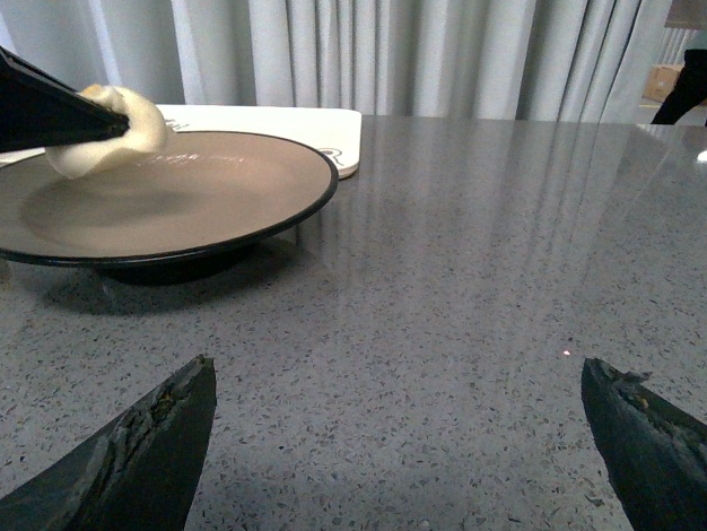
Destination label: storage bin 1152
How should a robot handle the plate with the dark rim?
Grip it gently by the rim and keep it level so that nothing on it slides off.
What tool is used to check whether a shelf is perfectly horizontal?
A spirit level
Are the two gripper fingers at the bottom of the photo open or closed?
Open, spread wide apart
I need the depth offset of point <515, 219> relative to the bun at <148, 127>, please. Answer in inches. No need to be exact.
4
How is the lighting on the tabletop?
The light is soft and fairly even, with some reflections on the glossy tabletop.
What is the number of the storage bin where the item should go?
The item should go in storage bin 1152.
